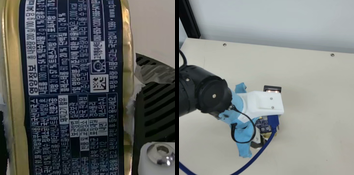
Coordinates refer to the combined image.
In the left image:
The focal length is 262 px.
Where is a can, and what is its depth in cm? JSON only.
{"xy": [71, 99], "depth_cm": 9.8}
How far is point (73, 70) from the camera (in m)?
0.097
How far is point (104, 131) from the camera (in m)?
0.100
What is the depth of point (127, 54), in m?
0.098
